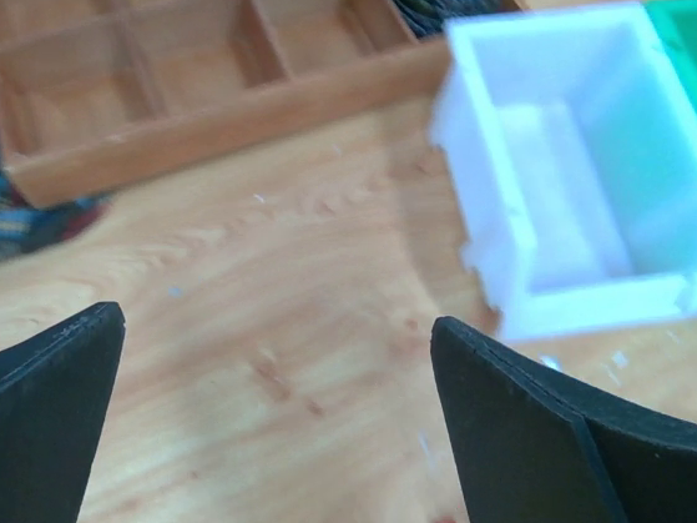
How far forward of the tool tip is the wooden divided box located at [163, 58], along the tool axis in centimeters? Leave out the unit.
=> 27
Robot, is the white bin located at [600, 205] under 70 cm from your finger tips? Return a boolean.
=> True
